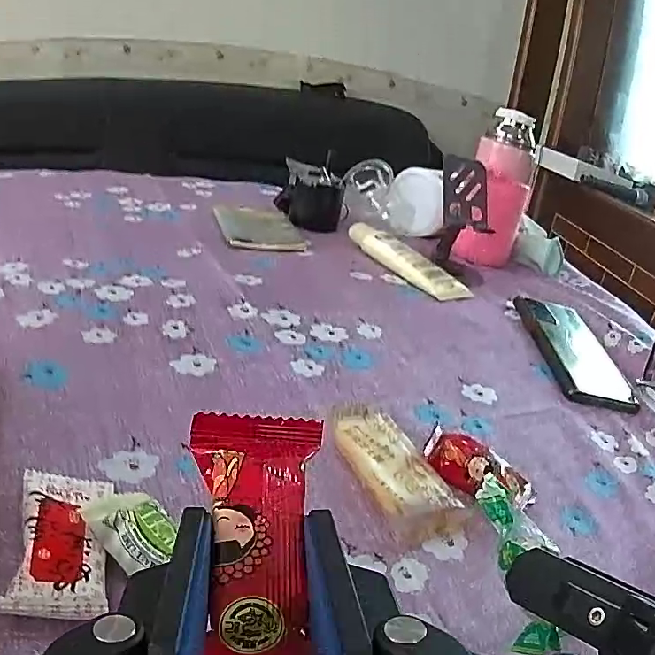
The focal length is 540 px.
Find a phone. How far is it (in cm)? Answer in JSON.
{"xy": [576, 352], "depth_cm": 40.3}
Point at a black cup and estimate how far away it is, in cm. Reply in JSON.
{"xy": [317, 202], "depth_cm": 57.8}
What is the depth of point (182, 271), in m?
0.437
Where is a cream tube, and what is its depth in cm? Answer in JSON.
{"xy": [408, 264], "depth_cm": 49.8}
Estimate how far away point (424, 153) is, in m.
1.583
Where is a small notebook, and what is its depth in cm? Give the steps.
Pixel: (258, 228)
Opposite edges: (218, 225), (301, 234)
Size in pixels = √((301 − 218)² + (234 − 225)²) = 83 px
Physical size ≈ 8.7 cm
Distance = focal length × physical size ÷ size in pixels = 540 × 8.7 ÷ 83 = 56.6 cm
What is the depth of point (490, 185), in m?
0.527
